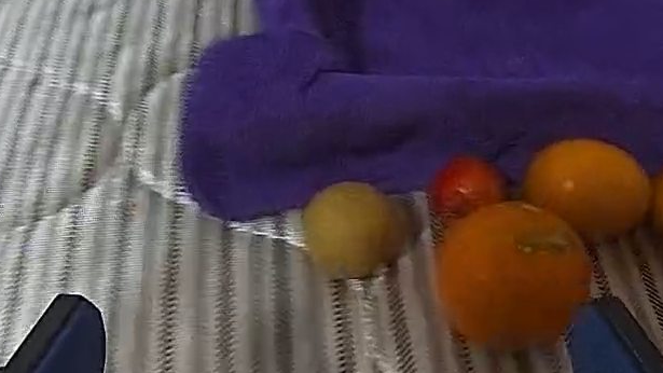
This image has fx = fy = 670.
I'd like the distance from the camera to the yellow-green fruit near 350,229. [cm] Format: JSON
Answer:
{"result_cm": 17.4}
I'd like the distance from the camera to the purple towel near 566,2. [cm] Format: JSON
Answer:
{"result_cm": 27.7}
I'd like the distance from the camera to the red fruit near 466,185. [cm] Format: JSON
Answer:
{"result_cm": 18.6}
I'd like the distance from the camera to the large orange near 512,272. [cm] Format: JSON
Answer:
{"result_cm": 15.5}
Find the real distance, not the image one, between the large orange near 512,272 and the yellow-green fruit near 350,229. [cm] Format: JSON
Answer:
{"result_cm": 4.4}
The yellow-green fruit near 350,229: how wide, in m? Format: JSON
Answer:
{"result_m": 0.027}
